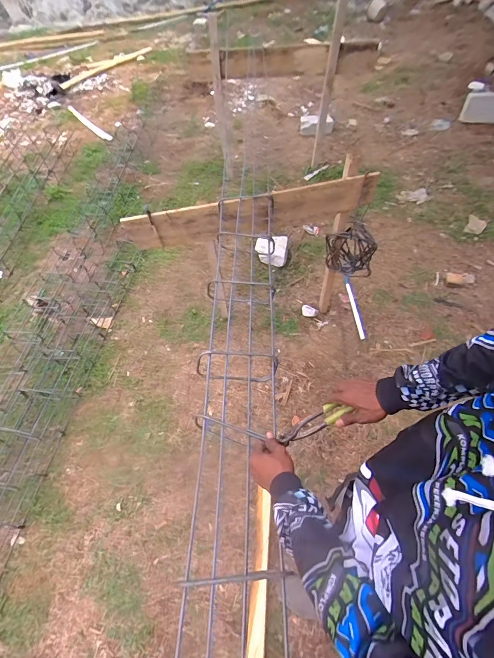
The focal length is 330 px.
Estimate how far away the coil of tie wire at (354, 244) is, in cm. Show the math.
Endpoints: (352, 220), (352, 275)
True span ≈ 24.4 cm
Apparent span = 275 - 220 = 55 px
Depth = focal length · true span / apparent span = 330 · 24.4 / 55 = 146.4 cm
